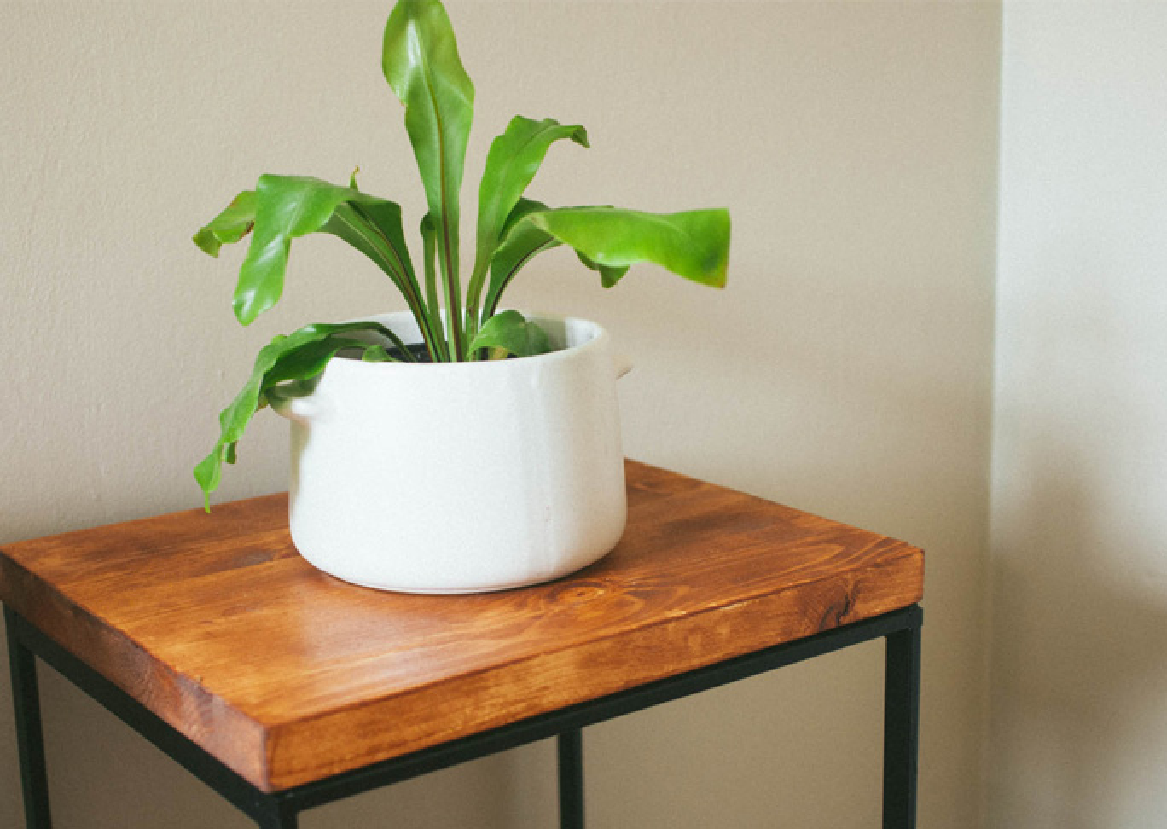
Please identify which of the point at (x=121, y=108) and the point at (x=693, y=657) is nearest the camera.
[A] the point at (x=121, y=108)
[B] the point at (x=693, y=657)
[B] the point at (x=693, y=657)
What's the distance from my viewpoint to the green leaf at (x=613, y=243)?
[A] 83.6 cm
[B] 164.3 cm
[A] 83.6 cm
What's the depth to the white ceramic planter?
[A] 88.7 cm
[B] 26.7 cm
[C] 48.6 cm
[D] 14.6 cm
[A] 88.7 cm
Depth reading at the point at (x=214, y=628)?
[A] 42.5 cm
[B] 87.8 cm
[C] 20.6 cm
[B] 87.8 cm
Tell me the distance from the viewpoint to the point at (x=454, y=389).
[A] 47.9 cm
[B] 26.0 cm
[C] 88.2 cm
[C] 88.2 cm
